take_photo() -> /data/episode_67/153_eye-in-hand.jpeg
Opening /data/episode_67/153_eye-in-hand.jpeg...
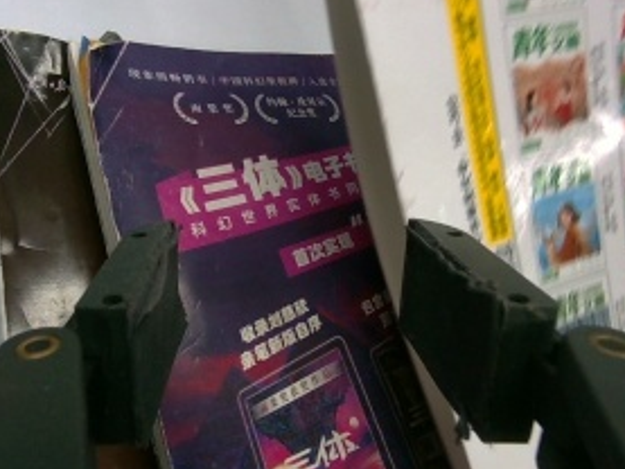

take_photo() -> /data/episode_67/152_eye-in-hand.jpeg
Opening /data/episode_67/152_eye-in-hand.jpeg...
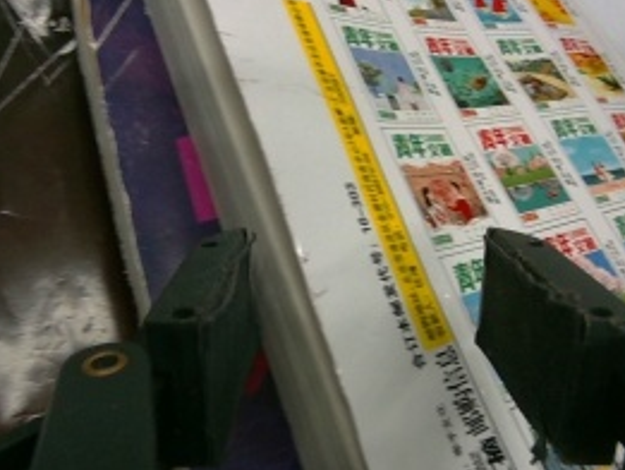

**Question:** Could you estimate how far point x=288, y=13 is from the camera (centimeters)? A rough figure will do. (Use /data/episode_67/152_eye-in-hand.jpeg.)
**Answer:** about 14 cm

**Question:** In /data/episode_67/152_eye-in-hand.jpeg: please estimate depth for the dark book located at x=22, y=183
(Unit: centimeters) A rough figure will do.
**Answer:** about 13 cm

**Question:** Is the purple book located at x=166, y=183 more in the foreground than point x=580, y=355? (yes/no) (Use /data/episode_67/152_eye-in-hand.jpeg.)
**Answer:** no

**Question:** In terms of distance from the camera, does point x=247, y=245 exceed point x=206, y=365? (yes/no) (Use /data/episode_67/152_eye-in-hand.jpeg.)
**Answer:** yes

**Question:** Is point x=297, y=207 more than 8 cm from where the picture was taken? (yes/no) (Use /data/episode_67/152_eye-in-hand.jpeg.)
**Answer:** yes

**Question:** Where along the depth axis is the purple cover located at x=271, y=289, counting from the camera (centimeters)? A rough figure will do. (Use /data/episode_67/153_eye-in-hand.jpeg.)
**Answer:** about 16 cm

